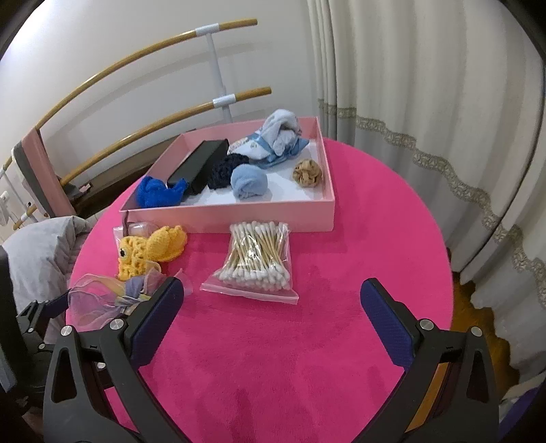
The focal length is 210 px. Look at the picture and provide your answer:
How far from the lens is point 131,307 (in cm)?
17.1

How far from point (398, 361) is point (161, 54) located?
5.375 feet

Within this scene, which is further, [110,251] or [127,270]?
[110,251]

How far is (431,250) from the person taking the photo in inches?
7.61

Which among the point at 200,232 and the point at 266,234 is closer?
the point at 266,234

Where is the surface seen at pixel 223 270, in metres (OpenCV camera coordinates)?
(-0.046, 0.048, 0.196)

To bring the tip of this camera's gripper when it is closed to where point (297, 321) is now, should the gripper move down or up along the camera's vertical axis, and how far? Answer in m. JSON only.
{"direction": "down", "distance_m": 0.054}

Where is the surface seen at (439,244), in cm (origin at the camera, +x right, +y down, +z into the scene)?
(20.4, 3.0, 19.6)

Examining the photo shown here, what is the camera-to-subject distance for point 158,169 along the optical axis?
0.342 meters

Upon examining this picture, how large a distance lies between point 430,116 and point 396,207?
766 millimetres

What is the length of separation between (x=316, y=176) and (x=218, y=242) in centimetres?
15.5

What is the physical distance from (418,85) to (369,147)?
22.63 inches

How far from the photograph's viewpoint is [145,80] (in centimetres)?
100.7

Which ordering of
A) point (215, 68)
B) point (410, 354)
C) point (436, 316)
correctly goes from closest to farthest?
1. point (410, 354)
2. point (436, 316)
3. point (215, 68)

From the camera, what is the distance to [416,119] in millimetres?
755

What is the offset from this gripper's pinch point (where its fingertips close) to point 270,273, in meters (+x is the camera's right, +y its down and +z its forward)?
(-0.002, 0.011, 0.054)

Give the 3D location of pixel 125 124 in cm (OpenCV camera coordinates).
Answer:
(-107.4, -70.4, 115.9)

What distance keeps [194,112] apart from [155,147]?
1.666 feet

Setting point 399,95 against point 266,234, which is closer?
point 266,234

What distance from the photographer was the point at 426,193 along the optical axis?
86.9 centimetres

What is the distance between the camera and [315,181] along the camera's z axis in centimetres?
28.2

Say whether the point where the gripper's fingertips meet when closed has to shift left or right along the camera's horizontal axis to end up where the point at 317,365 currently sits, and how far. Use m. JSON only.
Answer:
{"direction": "right", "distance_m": 0.037}

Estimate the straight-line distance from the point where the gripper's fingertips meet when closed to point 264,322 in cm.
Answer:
7.3

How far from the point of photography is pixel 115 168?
1269mm

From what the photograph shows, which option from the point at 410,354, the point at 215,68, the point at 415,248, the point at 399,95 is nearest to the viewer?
the point at 410,354

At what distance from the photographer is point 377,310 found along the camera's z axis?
0.088m

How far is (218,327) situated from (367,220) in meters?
0.204
